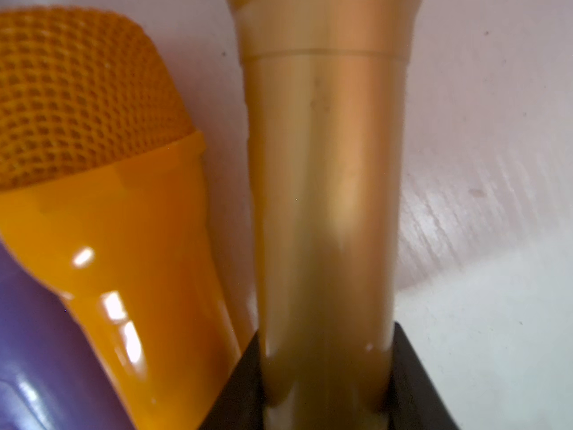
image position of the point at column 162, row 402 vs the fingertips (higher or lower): lower
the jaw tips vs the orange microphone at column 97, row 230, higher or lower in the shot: lower
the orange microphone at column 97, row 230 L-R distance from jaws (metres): left: 0.047
